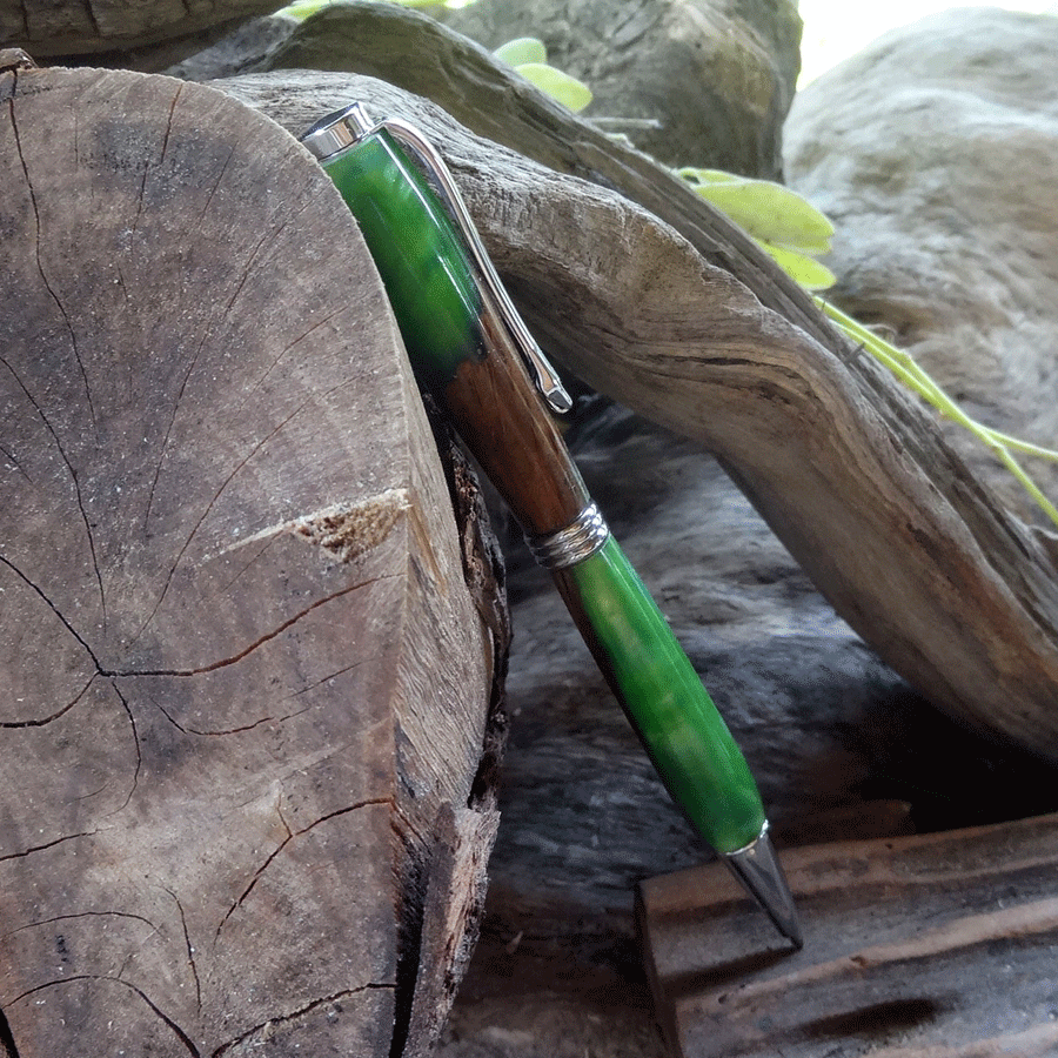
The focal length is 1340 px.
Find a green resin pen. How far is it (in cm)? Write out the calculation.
Position in the image: (542, 474)
Edges: (348, 109), (795, 944)
Size in the image = √((795 − 348)² + (944 − 109)²) = 947 px
Physical size ≈ 12.3 cm
Depth = focal length × physical size ÷ size in the image = 1340 × 12.3 ÷ 947 = 17.4 cm
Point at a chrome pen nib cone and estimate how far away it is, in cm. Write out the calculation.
Position in the image: (767, 884)
Edges: (747, 845), (801, 948)
Size in the image = √((801 − 747)² + (948 − 845)²) = 116 px
Physical size ≈ 1.7 cm
Depth = focal length × physical size ÷ size in the image = 1340 × 1.7 ÷ 116 = 19.6 cm
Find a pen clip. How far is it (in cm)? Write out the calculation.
Position in the image: (462, 220)
Edges: (352, 105), (570, 408)
Size in the image = √((570 − 352)² + (408 − 105)²) = 373 px
Physical size ≈ 4.8 cm
Depth = focal length × physical size ÷ size in the image = 1340 × 4.8 ÷ 373 = 17.2 cm
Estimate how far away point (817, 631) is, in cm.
28.4
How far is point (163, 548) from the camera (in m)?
0.146
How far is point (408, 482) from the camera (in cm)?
14.4
